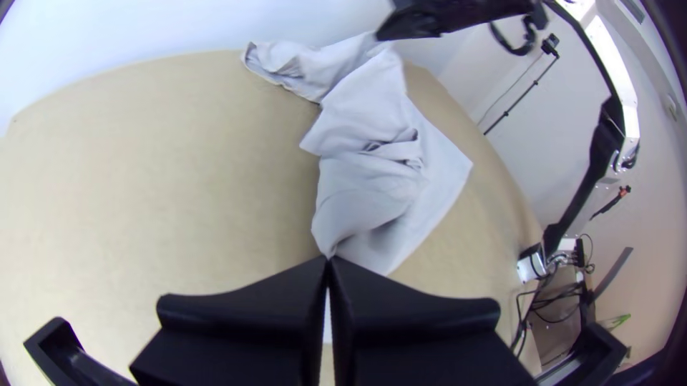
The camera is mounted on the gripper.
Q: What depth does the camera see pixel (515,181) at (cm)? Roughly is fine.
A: 63
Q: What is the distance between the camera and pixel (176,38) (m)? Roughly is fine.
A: 0.33
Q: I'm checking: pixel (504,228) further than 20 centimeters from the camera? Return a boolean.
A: true
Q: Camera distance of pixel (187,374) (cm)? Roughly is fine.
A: 3
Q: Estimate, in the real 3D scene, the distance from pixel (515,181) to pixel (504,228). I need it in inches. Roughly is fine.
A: 11
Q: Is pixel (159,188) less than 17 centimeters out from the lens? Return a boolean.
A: false
